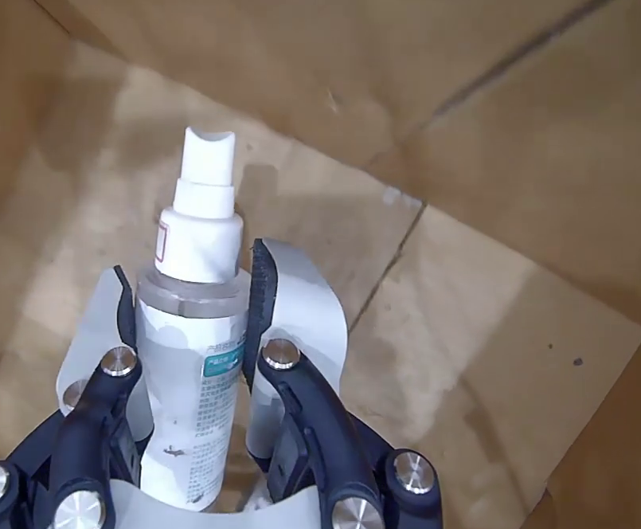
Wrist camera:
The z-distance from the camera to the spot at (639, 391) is 185 mm.
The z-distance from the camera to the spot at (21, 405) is 176 mm.
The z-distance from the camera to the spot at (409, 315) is 184 mm.
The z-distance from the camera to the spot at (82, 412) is 69 mm.
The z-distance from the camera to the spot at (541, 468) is 197 mm.
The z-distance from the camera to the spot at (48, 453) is 68 mm.
